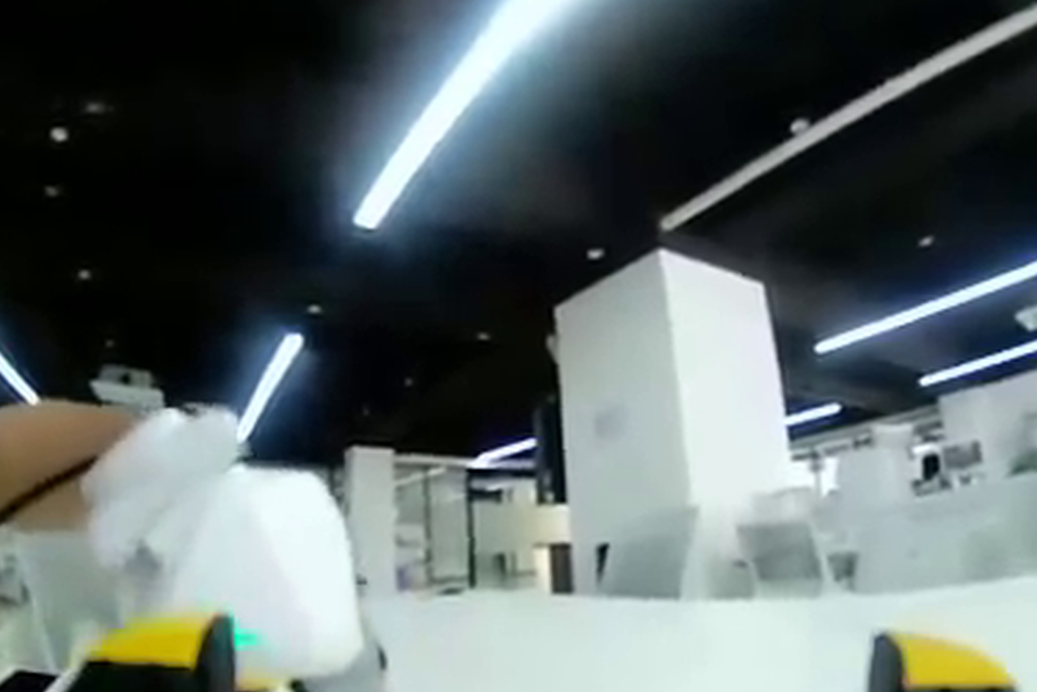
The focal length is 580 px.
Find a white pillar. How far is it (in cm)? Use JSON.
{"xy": [674, 417], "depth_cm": 288.3}
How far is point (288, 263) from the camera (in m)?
3.39
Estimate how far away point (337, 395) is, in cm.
506.6
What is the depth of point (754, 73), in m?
2.29
